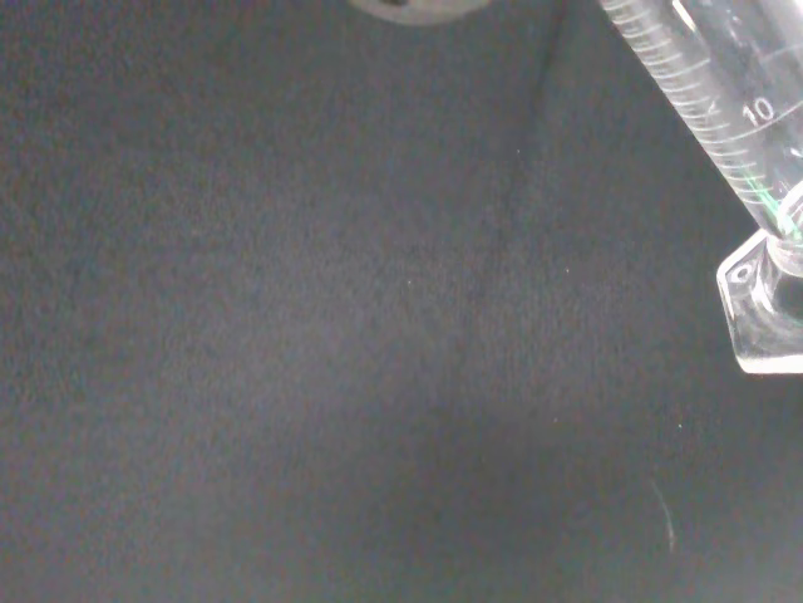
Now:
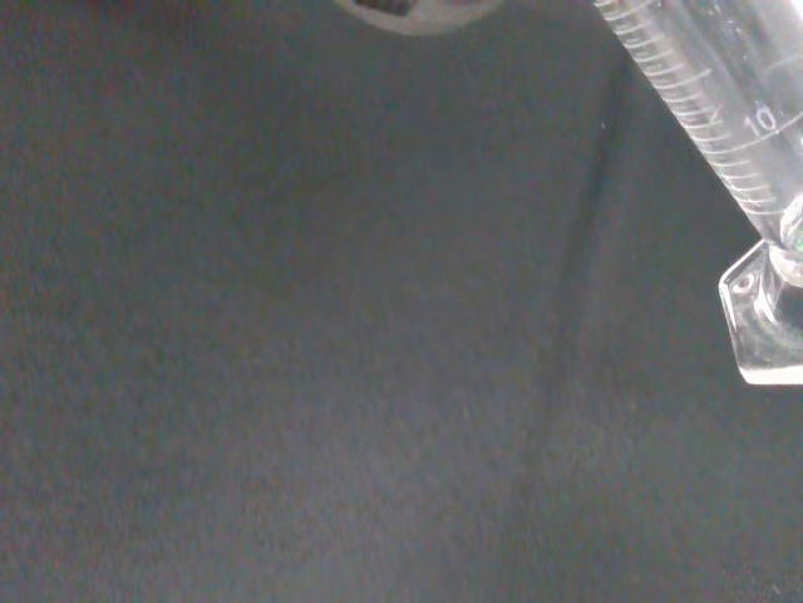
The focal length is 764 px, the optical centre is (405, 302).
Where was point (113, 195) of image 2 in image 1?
[27, 60]
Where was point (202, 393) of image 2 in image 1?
[142, 271]
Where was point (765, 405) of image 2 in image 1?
[688, 266]
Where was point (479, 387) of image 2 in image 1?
[422, 258]
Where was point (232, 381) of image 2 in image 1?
[173, 258]
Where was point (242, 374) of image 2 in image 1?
[183, 251]
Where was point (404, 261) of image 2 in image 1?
[347, 132]
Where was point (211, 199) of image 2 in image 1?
[137, 64]
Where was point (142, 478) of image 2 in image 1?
[86, 354]
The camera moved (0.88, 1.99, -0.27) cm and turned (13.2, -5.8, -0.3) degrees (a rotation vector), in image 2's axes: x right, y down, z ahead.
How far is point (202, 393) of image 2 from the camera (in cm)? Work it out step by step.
Match in image 1: (142, 271)
Lens distortion: small
Corrected for the turn = (142, 271) rotated by (-13.2, 5.8, 0.3) degrees = (222, 446)
Parallax in y = 446 − 393 = 53 px
Pixels from centre = 446 − 302 = 144 px
Depth = (focal length × move down − pixels from centre × move ahead) / parallax = (764 × 1.99 − 144 × (-0.27)) / 53 = (1520.36 − (-38.88)) / 53 = 1559.24 / 53 = 29.4 cm
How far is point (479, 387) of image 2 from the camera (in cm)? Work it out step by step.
Match in image 1: (422, 258)
Lens distortion: small
Corrected for the turn = (422, 258) rotated by (-13.2, 5.8, 0.3) degrees = (501, 436)
Parallax in y = 436 − 387 = 49 px
Pixels from centre = 436 − 302 = 134 px
Depth = (focal length × move down − pixels from centre × move ahead) / parallax = (764 × 1.99 − 134 × (-0.27)) / 49 = (1520.36 − (-36.18)) / 49 = 1556.54 / 49 = 31.8 cm
